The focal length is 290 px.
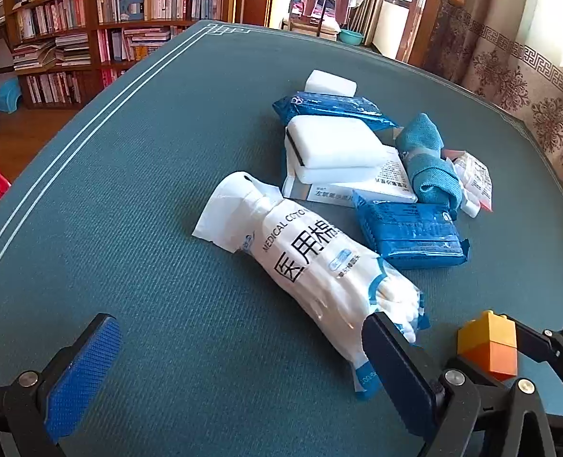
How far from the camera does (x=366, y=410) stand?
12.9 cm

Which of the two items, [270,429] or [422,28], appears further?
[422,28]

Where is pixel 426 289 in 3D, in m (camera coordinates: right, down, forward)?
(0.101, 0.041, 0.183)

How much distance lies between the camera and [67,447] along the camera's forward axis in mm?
83

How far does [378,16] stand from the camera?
3.41 m

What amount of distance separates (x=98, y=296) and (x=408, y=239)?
189mm

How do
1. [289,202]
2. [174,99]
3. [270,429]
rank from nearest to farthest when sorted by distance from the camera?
[270,429]
[289,202]
[174,99]

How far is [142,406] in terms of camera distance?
0.357 feet

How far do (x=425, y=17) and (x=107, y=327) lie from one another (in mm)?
903

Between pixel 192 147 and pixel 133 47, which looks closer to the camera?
pixel 192 147

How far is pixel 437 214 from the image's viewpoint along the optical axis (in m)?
0.20

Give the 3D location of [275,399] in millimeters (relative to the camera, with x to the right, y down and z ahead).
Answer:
(-1, 83, 126)

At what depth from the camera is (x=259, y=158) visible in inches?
9.10

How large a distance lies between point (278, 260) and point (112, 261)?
9.8 centimetres

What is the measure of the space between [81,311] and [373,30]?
15.829 ft

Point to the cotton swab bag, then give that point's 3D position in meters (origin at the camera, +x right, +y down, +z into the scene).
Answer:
(312, 265), at (0.014, 0.017, 0.133)

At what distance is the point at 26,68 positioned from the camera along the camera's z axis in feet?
3.83

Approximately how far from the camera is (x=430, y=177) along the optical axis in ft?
0.63
